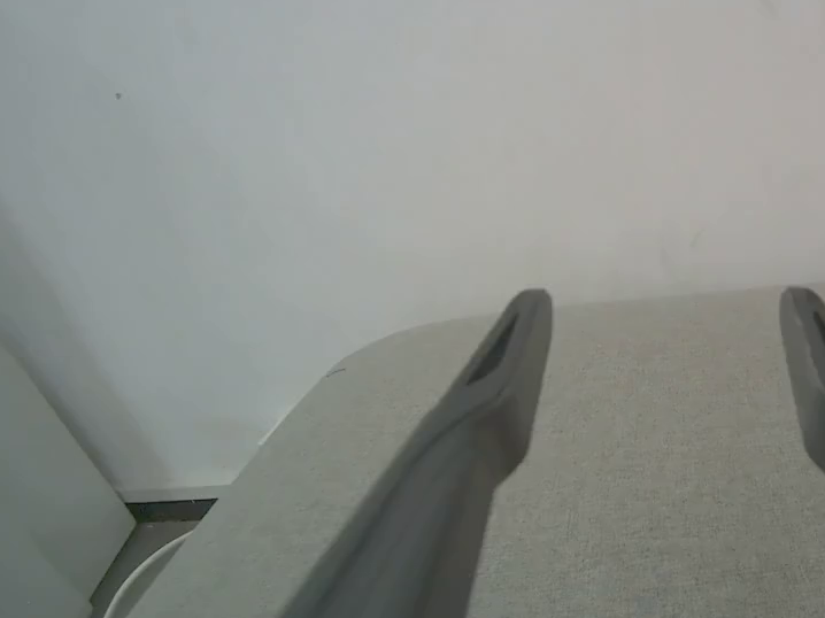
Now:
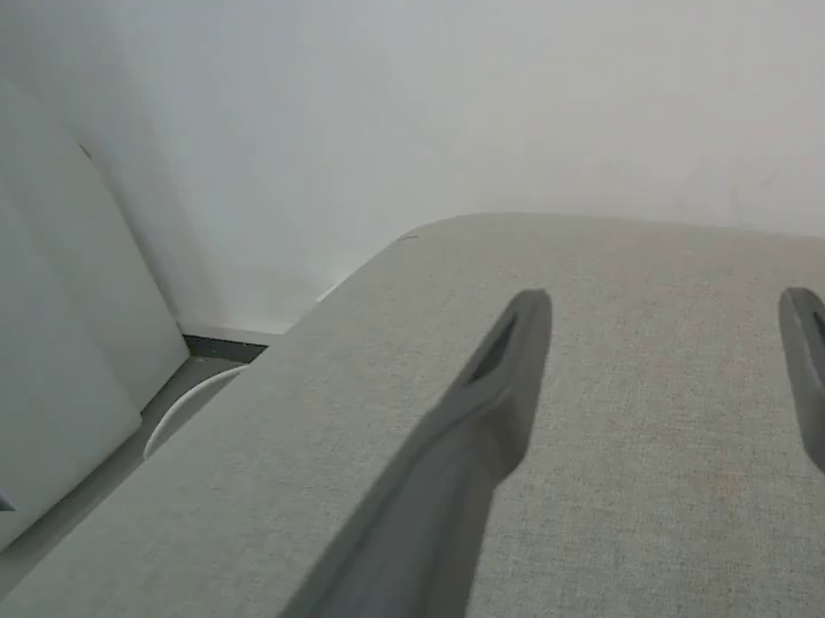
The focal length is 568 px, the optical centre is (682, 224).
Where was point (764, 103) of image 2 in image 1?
[677, 165]
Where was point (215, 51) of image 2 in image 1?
[111, 208]
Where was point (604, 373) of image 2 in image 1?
[541, 494]
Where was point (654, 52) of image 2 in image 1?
[560, 135]
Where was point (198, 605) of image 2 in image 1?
out of view
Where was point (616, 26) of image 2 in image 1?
[517, 117]
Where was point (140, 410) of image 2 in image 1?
[89, 597]
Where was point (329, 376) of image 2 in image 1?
[255, 552]
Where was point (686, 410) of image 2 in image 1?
[626, 519]
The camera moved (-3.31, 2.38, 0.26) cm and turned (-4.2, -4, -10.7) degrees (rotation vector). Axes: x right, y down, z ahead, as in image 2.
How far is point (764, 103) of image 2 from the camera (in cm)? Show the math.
In image 1: (677, 165)
Lens distortion: small
Corrected for the turn = (677, 165) rotated by (4.2, 4, 10.7) degrees = (732, 126)
Shift in x = 732 − 764 = -32 px
Pixels from centre = 732 − 682 = 50 px
Depth = (focal length × move right − pixels from centre × move ahead) ÷ shift = (568 × (-3.31) − 50 × 0.26) ÷ (-32) = (-1880.08 − 13) ÷ (-32) = -1893.08 ÷ (-32) = 59.2 cm
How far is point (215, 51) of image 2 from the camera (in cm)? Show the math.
In image 1: (111, 208)
Lens distortion: too large to triangulate
Depth by eye ≈ 62.6 cm
